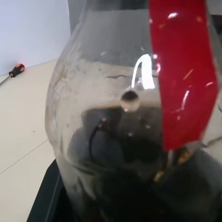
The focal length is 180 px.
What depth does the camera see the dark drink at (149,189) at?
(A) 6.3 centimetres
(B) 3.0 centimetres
A

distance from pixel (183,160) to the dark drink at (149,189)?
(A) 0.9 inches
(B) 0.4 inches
A

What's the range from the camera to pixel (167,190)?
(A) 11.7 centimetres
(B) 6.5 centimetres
B

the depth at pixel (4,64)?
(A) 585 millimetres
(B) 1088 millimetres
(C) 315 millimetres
A

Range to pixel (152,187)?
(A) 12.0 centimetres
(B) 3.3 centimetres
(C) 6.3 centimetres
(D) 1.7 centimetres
C

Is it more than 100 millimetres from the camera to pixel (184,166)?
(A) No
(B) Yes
A

